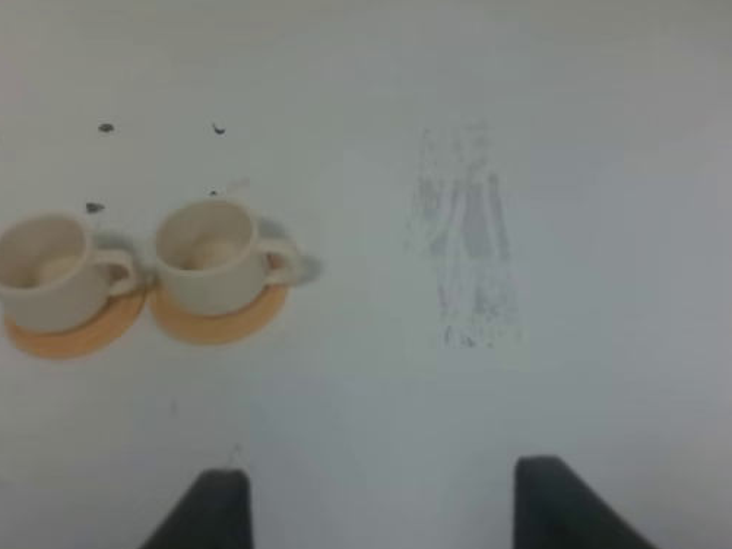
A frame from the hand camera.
measured depth of the point at column 694, row 192: 34.6 cm.
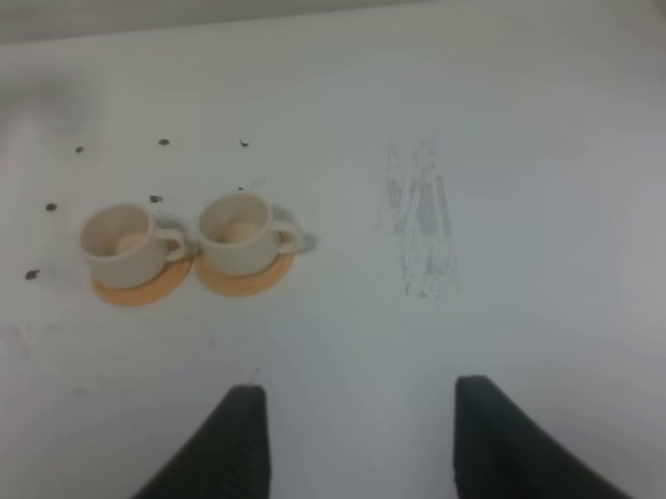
measured depth of the point at column 556, row 252: 31.2 cm.
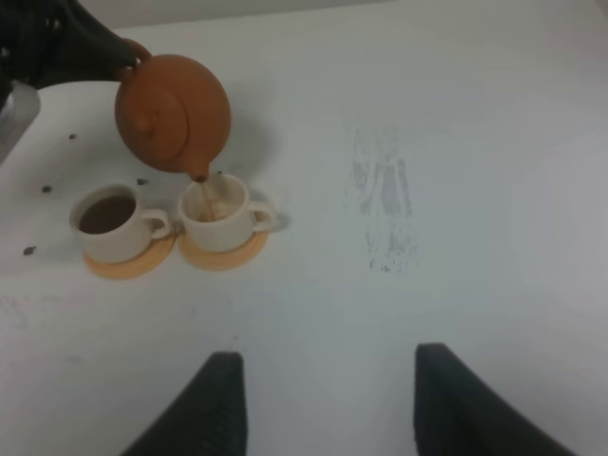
measured depth of the point at column 579, row 254: 29.7 cm.
